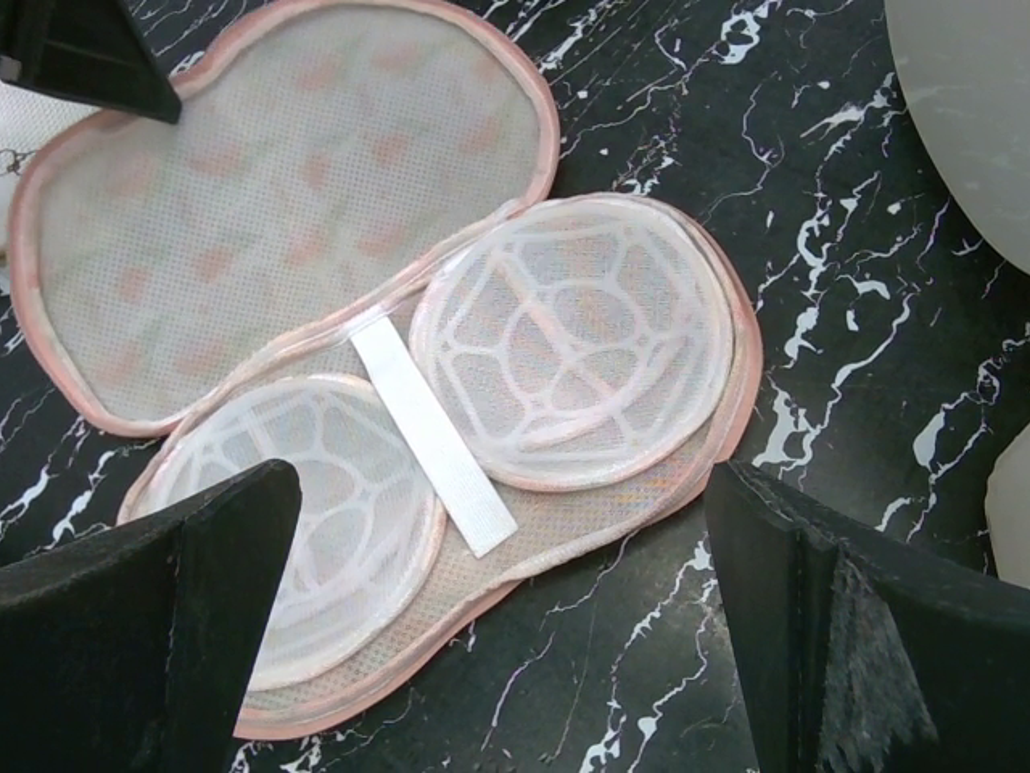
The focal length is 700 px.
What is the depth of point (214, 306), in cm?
38.9
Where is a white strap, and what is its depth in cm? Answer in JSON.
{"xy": [469, 495], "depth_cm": 30.7}
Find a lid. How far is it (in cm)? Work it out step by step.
Pixel: (218, 232)
Endpoints: (30, 344), (505, 39)
Span in the image = sqrt((505 - 30)**2 + (344 - 39)**2) = 564 px
Physical span ~ 31.4 cm
Distance from the camera = focal length * physical span / span in the image = 700 * 31.4 / 564 = 39.0 cm
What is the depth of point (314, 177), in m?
0.398
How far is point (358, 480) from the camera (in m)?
0.331
